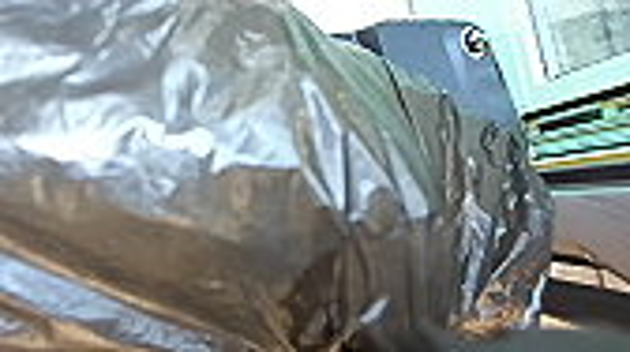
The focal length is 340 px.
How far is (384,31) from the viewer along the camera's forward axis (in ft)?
1.82

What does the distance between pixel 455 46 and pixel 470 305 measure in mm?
558

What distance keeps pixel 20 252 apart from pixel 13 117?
36mm

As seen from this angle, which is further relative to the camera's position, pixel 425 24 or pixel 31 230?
pixel 425 24

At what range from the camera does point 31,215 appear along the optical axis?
0.09m

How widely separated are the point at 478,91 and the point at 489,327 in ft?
1.74

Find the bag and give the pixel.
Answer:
[215, 189]

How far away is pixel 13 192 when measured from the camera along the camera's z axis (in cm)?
8.6

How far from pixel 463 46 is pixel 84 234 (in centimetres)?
64.0

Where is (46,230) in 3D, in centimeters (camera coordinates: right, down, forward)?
(-7.2, 1.5, 9.1)

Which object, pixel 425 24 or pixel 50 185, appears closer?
pixel 50 185

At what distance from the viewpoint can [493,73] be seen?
0.60m

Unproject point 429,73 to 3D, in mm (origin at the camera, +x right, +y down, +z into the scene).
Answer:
(190, -172, 565)

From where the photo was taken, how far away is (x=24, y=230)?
0.09 meters

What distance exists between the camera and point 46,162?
0.285ft

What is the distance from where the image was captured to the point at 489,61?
0.61 meters

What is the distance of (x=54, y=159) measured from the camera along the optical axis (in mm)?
87
